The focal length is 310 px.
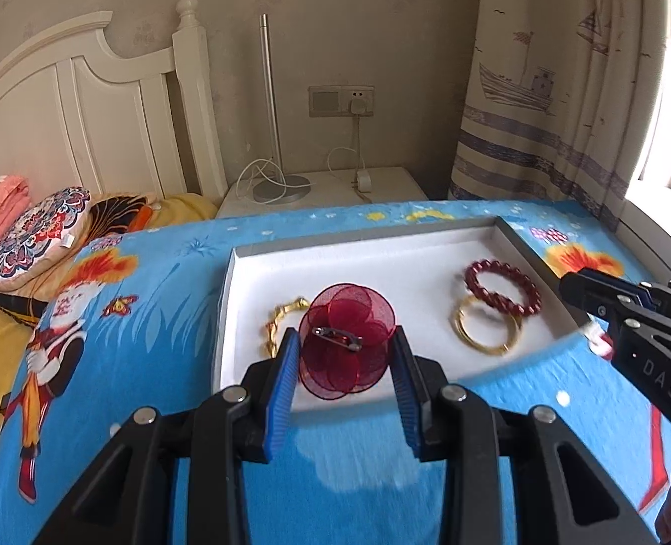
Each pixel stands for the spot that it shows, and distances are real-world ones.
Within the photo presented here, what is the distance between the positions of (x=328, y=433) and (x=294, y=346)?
0.106m

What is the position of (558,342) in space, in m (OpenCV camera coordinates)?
(0.164, 0.054, 0.180)

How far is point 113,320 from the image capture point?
0.811ft

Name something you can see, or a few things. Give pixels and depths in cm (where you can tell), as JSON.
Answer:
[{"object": "gold bangle", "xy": [486, 326]}, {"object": "red gauze flower brooch", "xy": [345, 341], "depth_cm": 11.0}]

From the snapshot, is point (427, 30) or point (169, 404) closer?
point (169, 404)

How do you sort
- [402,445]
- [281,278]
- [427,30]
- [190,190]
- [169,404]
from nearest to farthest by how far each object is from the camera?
[402,445]
[169,404]
[281,278]
[427,30]
[190,190]

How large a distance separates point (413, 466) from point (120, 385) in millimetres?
230

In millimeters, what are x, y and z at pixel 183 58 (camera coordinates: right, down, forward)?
(-379, -518, 548)

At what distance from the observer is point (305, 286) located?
0.911ft

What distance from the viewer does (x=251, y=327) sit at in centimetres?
24.2

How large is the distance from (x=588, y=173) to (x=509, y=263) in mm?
293

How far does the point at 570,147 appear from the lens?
0.407 meters

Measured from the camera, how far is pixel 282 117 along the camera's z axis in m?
0.749

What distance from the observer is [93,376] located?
20.0 cm

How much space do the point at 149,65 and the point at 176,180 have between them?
0.353m

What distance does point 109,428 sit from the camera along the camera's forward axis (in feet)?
0.549

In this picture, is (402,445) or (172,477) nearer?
(172,477)

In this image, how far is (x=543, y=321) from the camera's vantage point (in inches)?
8.99
